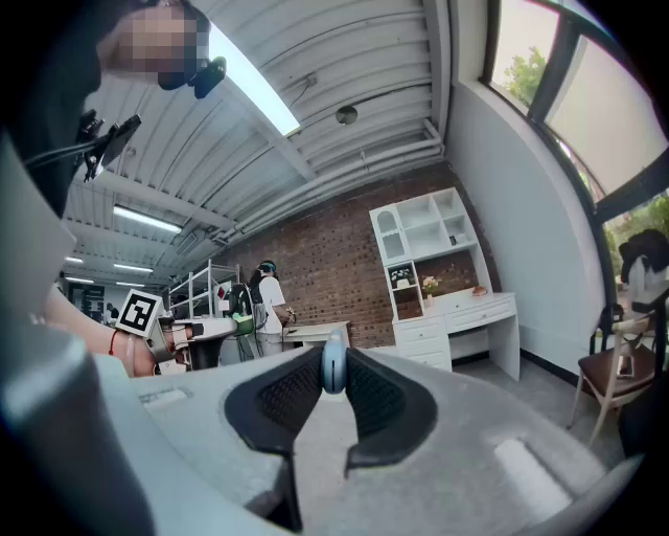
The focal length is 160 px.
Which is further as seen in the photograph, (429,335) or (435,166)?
(435,166)

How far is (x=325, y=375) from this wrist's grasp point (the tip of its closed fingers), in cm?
2.3

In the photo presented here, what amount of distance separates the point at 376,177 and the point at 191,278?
393.8 cm

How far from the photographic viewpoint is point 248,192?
7.365ft

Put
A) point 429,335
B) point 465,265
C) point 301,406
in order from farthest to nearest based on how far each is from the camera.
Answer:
1. point 465,265
2. point 429,335
3. point 301,406

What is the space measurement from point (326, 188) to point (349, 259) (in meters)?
1.030

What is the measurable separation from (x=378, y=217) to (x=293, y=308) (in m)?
1.732

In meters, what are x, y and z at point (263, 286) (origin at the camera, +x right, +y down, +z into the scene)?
(-0.701, 0.178, 1.455)

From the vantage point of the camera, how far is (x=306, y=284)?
225.3 cm

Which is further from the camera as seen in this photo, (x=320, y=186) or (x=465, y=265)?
(x=320, y=186)

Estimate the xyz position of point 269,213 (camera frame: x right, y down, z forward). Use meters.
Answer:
(-1.086, -0.899, 2.380)

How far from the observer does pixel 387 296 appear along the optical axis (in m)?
1.826

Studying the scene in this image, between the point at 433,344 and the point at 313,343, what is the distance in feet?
3.506

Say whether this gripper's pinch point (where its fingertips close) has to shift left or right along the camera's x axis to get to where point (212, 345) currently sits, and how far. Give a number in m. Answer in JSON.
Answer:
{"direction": "left", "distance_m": 0.208}

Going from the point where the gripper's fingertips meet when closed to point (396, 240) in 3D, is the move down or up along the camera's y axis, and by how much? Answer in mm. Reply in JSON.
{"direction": "up", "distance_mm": 342}

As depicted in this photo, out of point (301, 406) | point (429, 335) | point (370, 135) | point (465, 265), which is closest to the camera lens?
point (301, 406)

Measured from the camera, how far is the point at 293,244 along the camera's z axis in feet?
8.047

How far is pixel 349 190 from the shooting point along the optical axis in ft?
7.296

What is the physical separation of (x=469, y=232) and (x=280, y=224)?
272.0 centimetres

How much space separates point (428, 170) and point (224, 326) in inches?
103.66

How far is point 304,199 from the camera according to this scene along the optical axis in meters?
2.180

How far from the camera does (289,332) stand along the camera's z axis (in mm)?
1672

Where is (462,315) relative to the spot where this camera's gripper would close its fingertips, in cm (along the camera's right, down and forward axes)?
(94.7, 29.9, 84.9)

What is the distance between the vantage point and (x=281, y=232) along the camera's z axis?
2.587 metres

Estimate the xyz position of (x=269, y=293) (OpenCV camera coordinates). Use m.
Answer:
(-0.648, 0.249, 1.455)

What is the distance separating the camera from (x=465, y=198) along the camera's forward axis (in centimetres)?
158.6

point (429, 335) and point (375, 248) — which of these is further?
point (375, 248)
